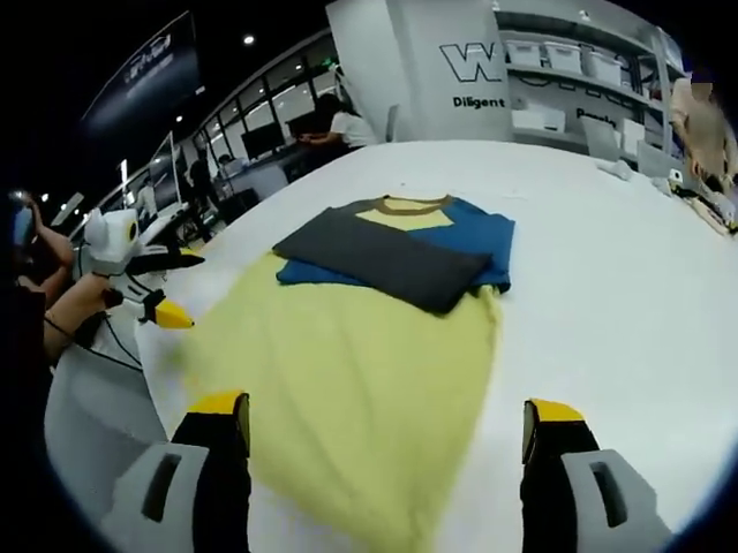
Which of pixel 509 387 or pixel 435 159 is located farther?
pixel 435 159

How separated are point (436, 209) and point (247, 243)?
0.38 meters

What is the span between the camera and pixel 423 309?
225 mm

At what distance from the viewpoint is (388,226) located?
35.0 cm

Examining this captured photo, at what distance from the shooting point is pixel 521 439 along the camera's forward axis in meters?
0.12

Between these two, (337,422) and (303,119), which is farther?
(303,119)

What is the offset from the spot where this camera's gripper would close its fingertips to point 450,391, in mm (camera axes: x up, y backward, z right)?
(-19, -33, 38)

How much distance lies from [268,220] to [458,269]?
0.48 meters

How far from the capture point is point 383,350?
200 millimetres

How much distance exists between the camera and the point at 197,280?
0.39m

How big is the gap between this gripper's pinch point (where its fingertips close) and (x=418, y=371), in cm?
5.4

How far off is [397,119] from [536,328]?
7.756ft

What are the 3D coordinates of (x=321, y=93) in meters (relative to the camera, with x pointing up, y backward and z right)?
(2.898, -2.678, -0.914)

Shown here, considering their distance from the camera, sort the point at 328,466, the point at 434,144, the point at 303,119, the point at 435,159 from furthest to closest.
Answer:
the point at 303,119, the point at 434,144, the point at 435,159, the point at 328,466

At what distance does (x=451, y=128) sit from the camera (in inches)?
82.37

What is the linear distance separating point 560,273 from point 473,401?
17.8cm

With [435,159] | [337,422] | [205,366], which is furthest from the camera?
[435,159]

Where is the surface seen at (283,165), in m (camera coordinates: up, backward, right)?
(1.101, -1.844, -0.888)

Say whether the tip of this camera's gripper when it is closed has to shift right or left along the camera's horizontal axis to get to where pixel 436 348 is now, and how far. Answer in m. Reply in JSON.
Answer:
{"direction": "right", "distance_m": 0.032}

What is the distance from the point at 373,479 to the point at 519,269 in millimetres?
243

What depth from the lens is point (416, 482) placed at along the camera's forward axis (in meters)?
0.12

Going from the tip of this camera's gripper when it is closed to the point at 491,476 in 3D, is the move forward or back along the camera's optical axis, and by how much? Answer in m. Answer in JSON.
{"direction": "back", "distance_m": 0.020}

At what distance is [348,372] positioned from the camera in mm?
190

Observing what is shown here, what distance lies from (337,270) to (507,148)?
2.566ft

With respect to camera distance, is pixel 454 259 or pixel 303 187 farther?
pixel 303 187

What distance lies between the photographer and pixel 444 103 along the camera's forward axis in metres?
1.93

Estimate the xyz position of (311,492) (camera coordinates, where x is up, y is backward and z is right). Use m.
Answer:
(-0.141, -0.118, -0.049)
